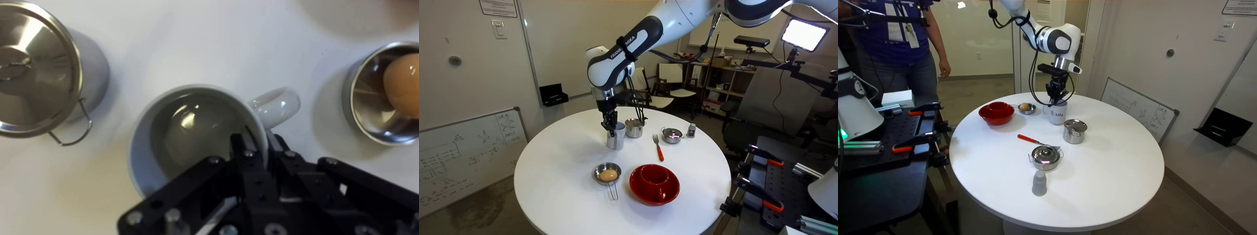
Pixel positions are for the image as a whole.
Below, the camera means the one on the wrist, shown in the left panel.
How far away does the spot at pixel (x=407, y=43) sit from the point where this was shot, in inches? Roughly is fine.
about 8in
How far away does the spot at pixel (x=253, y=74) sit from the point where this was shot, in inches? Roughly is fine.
about 10in
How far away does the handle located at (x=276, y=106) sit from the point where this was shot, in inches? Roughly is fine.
about 7in
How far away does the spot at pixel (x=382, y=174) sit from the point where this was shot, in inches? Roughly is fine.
about 10in
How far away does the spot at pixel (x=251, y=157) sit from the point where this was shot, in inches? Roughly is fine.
about 5in
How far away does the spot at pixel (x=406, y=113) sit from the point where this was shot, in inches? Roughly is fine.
about 9in
